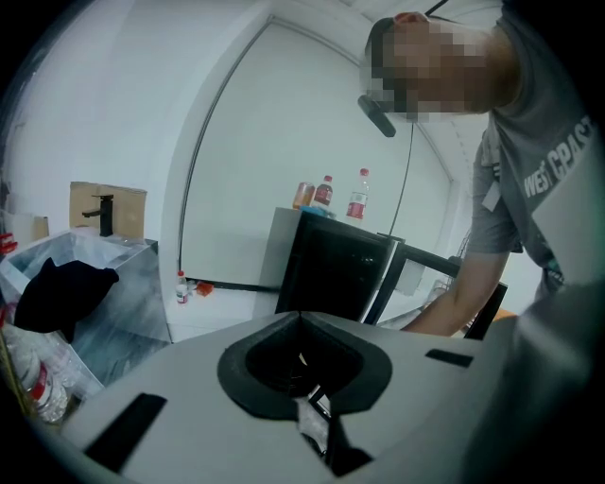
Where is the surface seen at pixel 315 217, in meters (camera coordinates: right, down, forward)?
(0.033, -0.057, 0.334)

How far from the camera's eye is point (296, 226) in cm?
33.6

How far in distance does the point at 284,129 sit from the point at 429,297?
339.5 cm

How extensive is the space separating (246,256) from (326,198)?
0.652m

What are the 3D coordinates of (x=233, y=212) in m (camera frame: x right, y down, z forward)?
(-0.402, -0.175, 0.785)

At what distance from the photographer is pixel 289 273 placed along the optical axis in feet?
1.152

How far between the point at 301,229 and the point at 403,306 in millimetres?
2293

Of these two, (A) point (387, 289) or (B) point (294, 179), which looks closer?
(A) point (387, 289)

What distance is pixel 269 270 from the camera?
0.492 m

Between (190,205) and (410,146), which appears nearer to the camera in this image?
(190,205)

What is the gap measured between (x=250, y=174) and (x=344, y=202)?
695mm

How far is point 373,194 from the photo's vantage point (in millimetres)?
1141

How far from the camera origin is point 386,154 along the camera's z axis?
1081 mm

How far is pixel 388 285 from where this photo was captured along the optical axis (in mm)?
442

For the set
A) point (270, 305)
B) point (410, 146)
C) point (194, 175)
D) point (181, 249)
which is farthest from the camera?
point (410, 146)

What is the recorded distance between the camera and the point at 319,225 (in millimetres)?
344

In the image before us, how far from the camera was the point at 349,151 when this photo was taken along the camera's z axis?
0.940 meters
